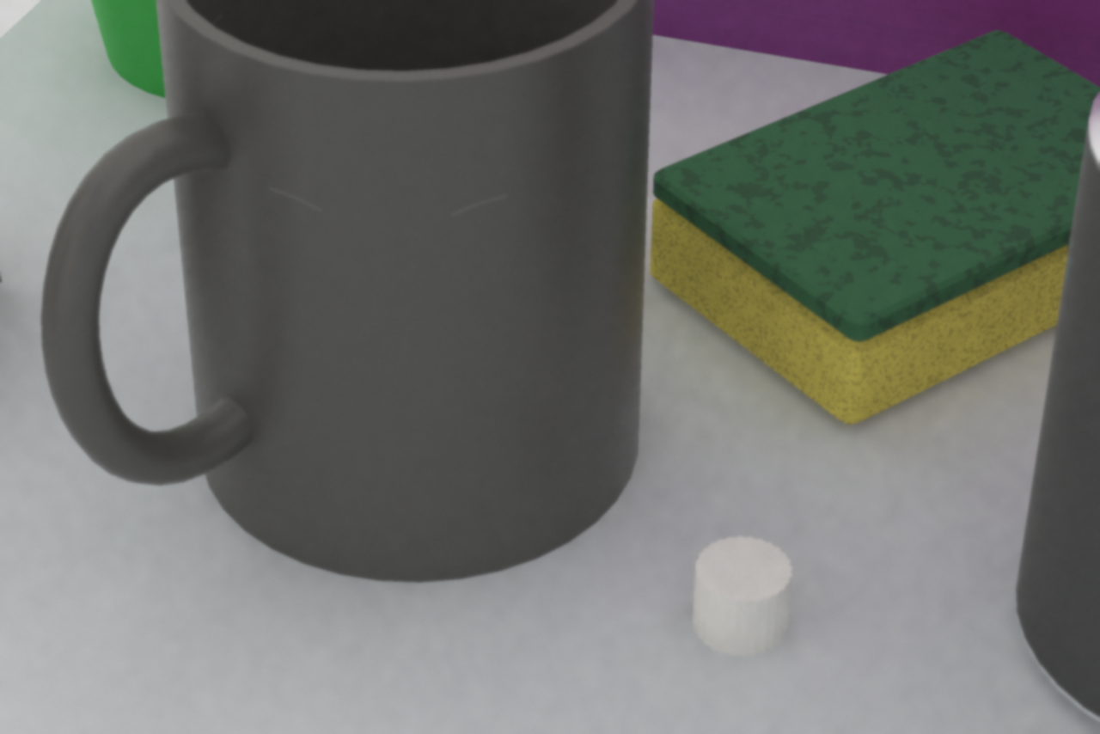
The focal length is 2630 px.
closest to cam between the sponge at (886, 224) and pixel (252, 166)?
pixel (252, 166)
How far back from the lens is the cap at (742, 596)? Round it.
around 0.47 metres
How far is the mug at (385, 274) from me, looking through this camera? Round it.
around 0.45 metres
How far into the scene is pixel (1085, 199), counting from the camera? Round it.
around 0.42 metres
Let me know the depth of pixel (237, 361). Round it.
around 0.47 metres
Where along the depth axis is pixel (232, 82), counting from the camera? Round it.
around 0.43 metres
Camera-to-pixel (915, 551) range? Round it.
around 0.50 metres
